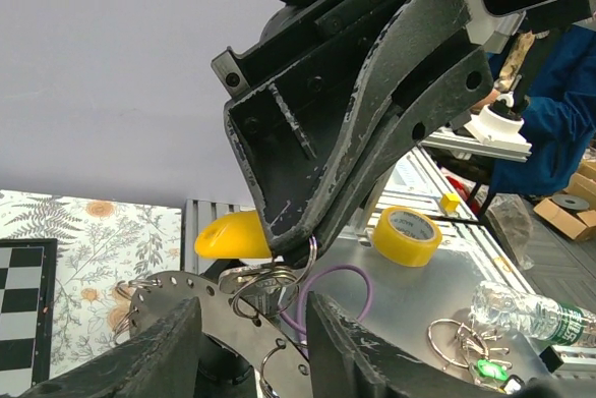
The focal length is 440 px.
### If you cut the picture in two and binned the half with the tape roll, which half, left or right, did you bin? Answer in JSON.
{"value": "right"}

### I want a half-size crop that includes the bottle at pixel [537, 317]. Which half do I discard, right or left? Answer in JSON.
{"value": "left"}

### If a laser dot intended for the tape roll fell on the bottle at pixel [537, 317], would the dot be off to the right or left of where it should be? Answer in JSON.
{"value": "right"}

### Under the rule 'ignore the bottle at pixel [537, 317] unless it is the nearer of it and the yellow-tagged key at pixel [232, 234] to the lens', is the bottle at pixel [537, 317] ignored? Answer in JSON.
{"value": "yes"}

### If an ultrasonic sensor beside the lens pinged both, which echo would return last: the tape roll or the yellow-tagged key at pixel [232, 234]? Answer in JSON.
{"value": "the tape roll"}

